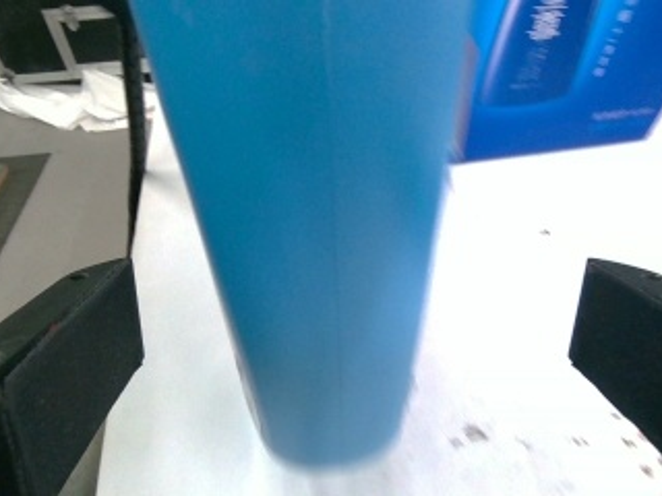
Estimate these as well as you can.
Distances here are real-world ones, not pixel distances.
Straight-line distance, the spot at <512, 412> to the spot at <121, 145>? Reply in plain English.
Around 163.6 cm.

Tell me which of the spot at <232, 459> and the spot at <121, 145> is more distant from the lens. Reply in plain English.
The spot at <121, 145> is more distant.

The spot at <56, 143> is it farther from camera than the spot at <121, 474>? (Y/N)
Y

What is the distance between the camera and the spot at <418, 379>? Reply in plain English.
It's 21.7 cm away.

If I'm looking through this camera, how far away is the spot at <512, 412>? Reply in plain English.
20.6 cm or so.

